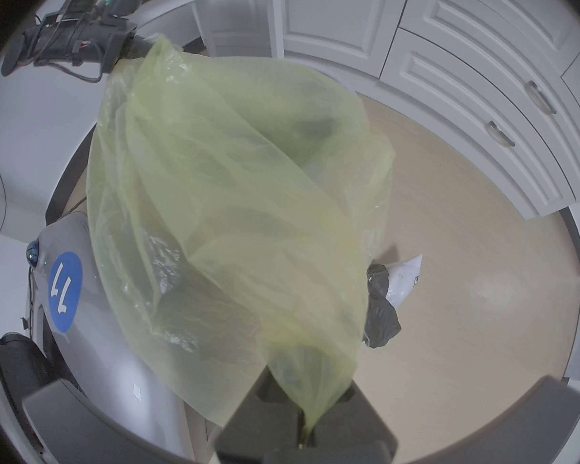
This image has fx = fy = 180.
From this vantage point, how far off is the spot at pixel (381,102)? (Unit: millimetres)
478 millimetres
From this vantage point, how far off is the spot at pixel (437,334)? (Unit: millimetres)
293 millimetres
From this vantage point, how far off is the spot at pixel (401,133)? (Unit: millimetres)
443 millimetres
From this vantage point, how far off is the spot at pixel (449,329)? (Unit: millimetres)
292 millimetres
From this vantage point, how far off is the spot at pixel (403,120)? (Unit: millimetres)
458 millimetres
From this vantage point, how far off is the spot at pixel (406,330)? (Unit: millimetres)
303 millimetres
